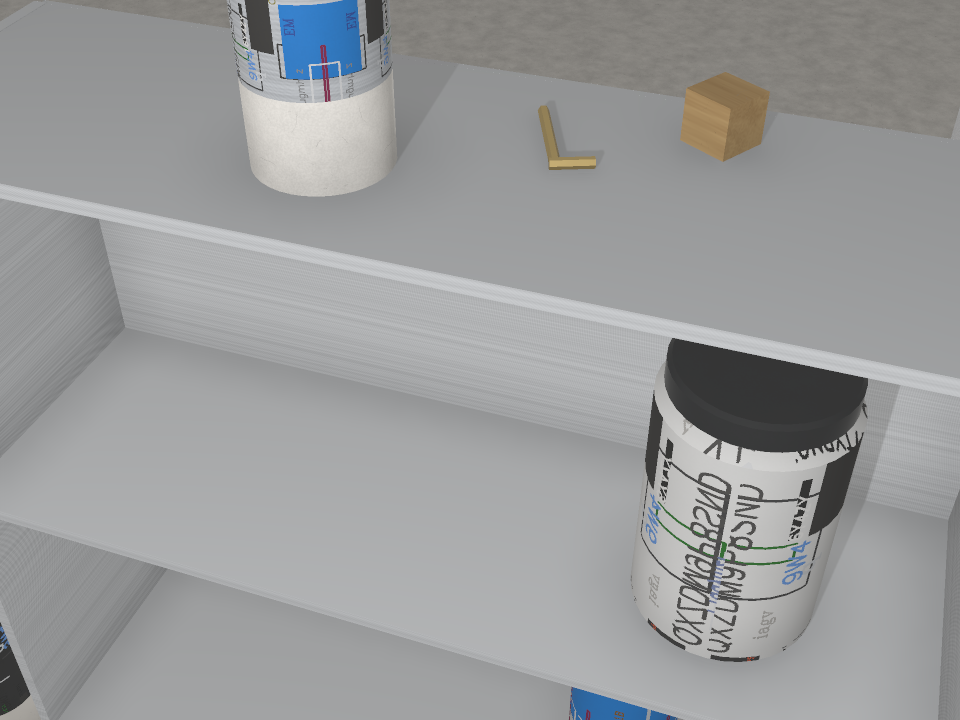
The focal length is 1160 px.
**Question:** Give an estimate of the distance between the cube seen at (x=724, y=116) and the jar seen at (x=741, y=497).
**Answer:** 153 mm.

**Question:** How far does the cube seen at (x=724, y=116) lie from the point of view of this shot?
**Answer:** 462 mm.

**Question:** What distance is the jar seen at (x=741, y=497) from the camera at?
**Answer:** 465 mm.

